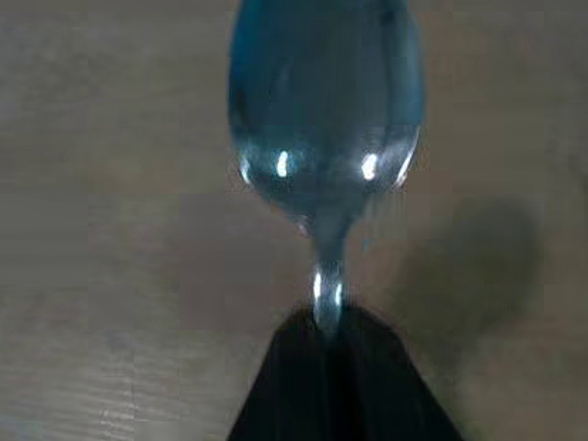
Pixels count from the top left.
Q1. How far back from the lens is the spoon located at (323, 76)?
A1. Approx. 11.0 cm

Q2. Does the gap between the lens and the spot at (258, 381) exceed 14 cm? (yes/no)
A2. No

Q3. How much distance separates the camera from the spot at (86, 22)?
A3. Approx. 26.1 cm

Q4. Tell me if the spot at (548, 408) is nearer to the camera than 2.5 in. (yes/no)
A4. No

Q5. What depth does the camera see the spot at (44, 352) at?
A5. Approx. 16.0 cm

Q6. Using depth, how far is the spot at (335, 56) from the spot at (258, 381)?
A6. Approx. 6.3 cm

